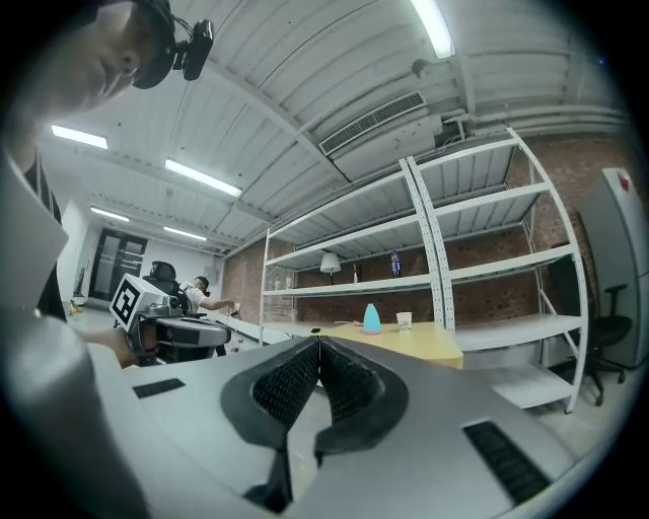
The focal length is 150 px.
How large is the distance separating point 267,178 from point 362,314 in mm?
2539

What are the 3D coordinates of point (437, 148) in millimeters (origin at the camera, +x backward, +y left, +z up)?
(-1288, -1359, 1319)

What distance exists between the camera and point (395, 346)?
0.439 metres

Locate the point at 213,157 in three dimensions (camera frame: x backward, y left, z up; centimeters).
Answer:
(-174.5, 160.5, 154.9)

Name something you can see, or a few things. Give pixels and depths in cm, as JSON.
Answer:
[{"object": "container", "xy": [372, 318], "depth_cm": 65.6}]

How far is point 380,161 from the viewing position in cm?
166.3

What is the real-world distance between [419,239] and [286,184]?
2.272 m

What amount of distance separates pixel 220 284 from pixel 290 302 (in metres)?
4.405

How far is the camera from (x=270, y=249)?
3.383 metres

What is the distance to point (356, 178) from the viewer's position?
198.3 cm

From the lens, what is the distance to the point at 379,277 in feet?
5.471

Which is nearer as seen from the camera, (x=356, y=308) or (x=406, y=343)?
(x=406, y=343)

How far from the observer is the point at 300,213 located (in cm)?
289.7

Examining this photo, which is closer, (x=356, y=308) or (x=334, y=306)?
(x=356, y=308)

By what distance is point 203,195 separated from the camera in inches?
90.08

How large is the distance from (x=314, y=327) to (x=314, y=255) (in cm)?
79.3

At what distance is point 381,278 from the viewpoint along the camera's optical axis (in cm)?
164.7

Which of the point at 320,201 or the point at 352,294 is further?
the point at 320,201
